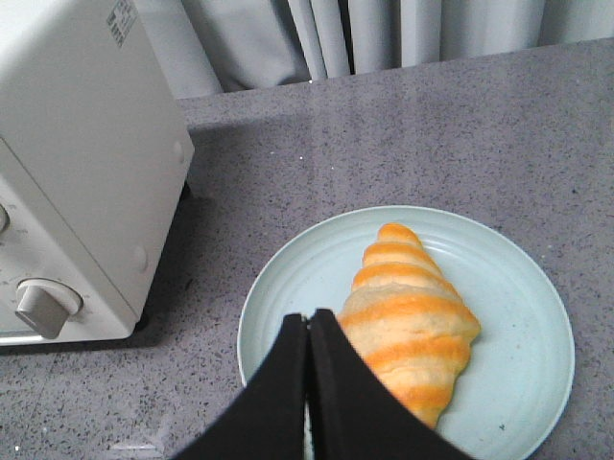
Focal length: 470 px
Operator: What's the distance to the spot at pixel (290, 149) from the camera position?
Robot: roughly 49.3 cm
Operator: How far are the spot at pixel (453, 282) and the spot at pixel (457, 140) from each other?
Robot: roughly 17.7 cm
Operator: In this image, which is closer: the spot at pixel (457, 140) or the spot at pixel (453, 282)?
Robot: the spot at pixel (453, 282)
Operator: am i right that the spot at pixel (563, 90) is further from camera than the spot at pixel (55, 28)
Yes or no?
Robot: yes
Operator: How far does the camera sit from the spot at pixel (18, 81)?
Robot: roughly 23.0 cm
